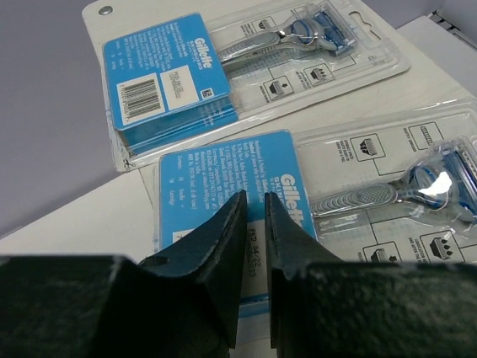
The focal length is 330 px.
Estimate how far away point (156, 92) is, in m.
0.195
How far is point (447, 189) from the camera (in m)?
0.167
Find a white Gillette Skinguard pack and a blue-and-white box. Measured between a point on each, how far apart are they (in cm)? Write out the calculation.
White Gillette Skinguard pack: pixel (188, 83), depth ~ 19.6 cm
Blue-and-white box: pixel (167, 83), depth ~ 19.8 cm
Difference across the image ~ 1.3 cm
Depth difference = 19.8 - 19.6 = 0.2 cm
Total distance = sqrt(difference across the image**2 + depth difference**2) = sqrt(1.3**2 + 0.2**2) = 1.3 cm
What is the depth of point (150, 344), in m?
0.042
